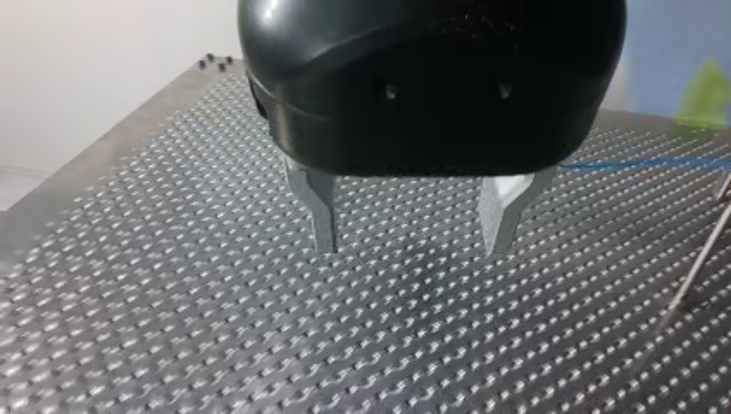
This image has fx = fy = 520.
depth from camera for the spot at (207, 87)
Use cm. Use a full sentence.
The estimated depth of the spot at (207, 87) from the camera is 71.8 centimeters.

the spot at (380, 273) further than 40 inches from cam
no

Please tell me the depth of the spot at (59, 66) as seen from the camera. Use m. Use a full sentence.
From the viewpoint of this photo, the spot at (59, 66) is 1.422 meters away.

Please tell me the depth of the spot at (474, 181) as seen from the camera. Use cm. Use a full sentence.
From the lens, the spot at (474, 181) is about 57.1 centimeters away.

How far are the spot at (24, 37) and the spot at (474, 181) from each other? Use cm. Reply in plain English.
Straight-line distance, the spot at (24, 37) to the spot at (474, 181): 138.6 centimeters.

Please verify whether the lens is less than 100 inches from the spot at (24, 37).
yes

